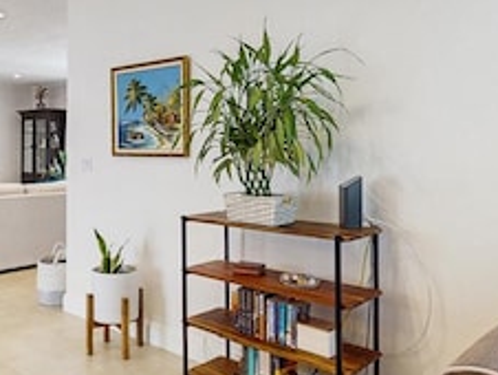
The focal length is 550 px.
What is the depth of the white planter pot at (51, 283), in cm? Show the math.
Opposite edges: (51, 261), (51, 306)
Real size ≈ 34.1 cm
Apparent size = 306 - 261 = 45 px
Depth = focal length × real size / apparent size = 550 × 34.1 / 45 = 416.8 cm
